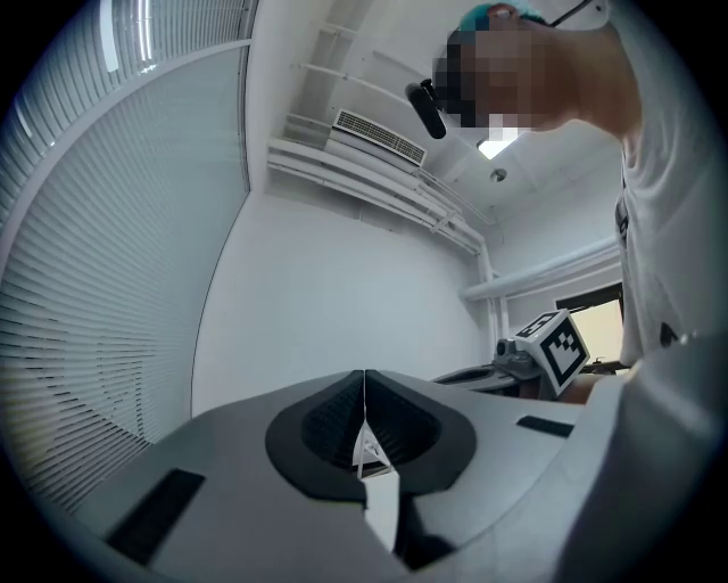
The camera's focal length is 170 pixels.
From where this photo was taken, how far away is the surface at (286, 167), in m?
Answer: roughly 1.348 metres
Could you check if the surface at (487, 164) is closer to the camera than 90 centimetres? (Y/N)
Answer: N
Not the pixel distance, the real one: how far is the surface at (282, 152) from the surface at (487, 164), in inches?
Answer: roughly 93.7 inches
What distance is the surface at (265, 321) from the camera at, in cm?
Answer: roughly 120.2 centimetres
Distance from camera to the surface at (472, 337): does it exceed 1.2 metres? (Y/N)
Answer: Y
